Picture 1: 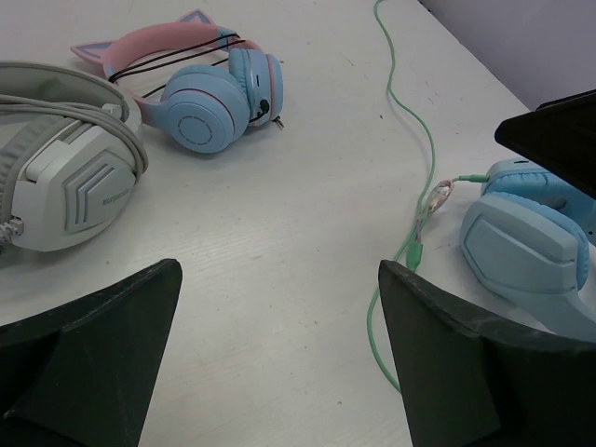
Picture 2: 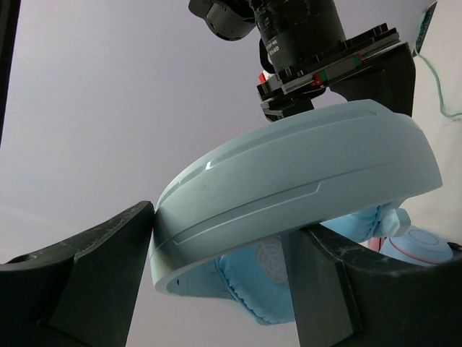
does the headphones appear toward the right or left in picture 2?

Right.

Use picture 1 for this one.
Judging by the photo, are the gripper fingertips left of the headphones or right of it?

Right.

